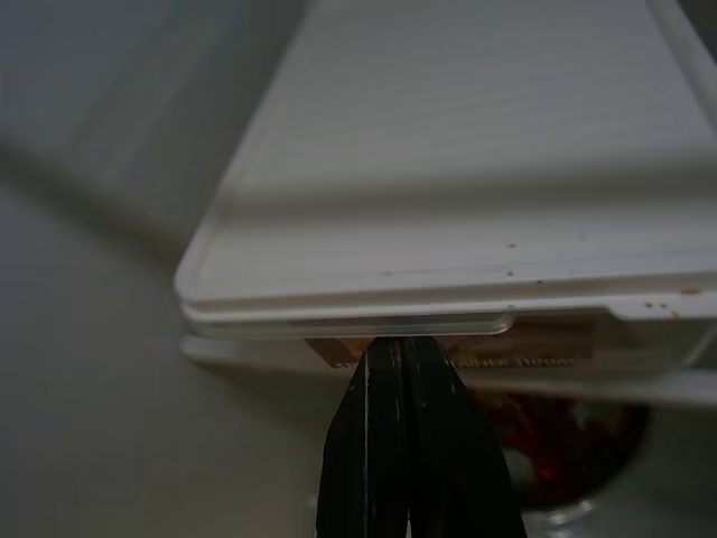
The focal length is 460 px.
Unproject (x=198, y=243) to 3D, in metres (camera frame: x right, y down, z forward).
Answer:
(-0.060, -0.007, 0.172)

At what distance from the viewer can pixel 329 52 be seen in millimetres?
235

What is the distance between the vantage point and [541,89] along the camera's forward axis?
0.17 metres

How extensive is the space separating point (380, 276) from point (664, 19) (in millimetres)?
153

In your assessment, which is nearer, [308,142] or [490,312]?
[490,312]

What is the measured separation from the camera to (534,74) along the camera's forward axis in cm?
17.3

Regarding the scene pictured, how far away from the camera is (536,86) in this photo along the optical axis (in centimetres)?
16.9

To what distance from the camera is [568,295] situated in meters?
0.11

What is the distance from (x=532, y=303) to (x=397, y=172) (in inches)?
2.71

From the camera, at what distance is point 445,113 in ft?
0.57

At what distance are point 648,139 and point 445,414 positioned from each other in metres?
0.12

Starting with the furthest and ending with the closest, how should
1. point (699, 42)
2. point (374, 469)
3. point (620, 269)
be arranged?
point (699, 42) → point (620, 269) → point (374, 469)

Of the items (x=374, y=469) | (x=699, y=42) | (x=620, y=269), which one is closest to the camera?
(x=374, y=469)

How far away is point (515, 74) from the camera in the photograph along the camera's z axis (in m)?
0.18

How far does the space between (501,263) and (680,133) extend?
7.4cm

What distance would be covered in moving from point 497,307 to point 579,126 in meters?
0.08

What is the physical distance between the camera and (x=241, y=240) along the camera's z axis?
16.1 cm

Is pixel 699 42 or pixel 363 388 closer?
pixel 363 388

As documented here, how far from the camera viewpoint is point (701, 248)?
0.356ft

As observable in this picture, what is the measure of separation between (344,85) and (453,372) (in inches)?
6.55

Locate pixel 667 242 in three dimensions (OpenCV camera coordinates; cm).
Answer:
(7.7, -0.5, 11.3)

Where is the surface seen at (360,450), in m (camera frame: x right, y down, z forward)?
(0.000, 0.029, 0.071)

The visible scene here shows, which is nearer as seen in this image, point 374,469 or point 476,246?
point 374,469
